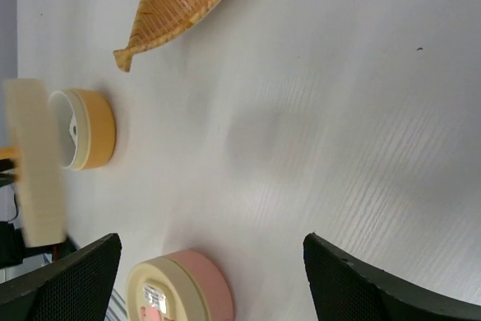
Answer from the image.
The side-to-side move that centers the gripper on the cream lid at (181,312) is 0.031 metres left.
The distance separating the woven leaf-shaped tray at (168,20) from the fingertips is 0.267 metres.
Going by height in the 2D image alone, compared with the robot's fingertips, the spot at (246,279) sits lower.
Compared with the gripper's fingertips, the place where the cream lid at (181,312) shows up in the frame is lower.
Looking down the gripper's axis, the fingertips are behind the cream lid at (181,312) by 0.032 metres.
